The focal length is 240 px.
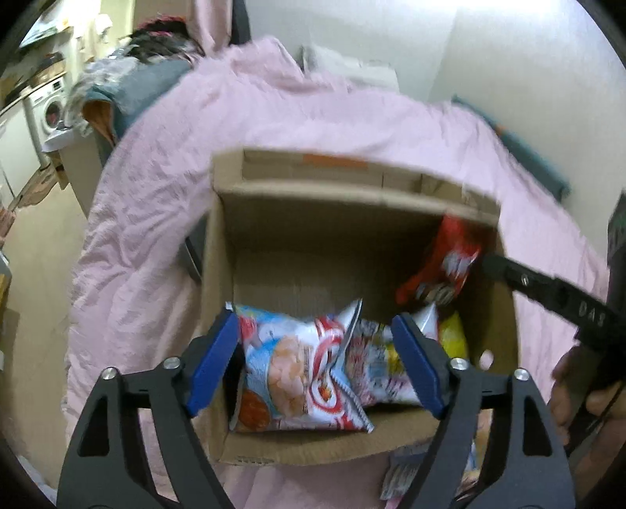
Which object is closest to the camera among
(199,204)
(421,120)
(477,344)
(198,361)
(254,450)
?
(198,361)

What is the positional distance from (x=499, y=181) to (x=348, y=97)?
24.86 inches

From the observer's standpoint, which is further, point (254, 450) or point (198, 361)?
point (254, 450)

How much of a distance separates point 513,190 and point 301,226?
2.883 feet

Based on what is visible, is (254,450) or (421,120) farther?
(421,120)

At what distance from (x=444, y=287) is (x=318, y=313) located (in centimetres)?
12.7

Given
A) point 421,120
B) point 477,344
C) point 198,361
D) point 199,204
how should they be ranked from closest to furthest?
1. point 198,361
2. point 477,344
3. point 199,204
4. point 421,120

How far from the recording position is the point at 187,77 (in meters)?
0.390

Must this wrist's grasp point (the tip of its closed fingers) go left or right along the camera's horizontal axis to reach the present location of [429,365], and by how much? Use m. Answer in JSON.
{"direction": "right", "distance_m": 0.041}

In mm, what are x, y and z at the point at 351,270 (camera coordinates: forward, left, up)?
(262, -40, -21)

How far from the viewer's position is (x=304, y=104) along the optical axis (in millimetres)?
691

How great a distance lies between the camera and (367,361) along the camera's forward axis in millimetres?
192

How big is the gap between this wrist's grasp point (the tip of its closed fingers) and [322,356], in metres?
0.038

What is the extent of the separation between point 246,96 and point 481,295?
2.308 feet

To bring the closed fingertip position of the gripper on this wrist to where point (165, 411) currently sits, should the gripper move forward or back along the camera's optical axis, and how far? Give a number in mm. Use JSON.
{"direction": "back", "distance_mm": 84}

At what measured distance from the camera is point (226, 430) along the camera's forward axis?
12.9cm

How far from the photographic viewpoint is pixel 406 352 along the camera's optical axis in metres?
0.091

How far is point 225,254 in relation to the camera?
0.184 m

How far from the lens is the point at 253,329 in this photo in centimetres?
15.6

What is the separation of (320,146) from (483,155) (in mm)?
700

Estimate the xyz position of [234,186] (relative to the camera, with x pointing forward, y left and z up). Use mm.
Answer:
(158, 55, 46)

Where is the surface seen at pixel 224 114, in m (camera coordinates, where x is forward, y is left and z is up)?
(0.453, 0.202, 0.306)

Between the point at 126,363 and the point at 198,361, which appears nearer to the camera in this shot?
the point at 198,361

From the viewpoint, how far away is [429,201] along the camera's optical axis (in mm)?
197

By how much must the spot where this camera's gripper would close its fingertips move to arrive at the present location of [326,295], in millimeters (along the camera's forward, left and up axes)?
(116, -13, -11)

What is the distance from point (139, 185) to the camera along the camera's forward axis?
10.79 inches

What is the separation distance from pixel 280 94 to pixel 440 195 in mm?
650
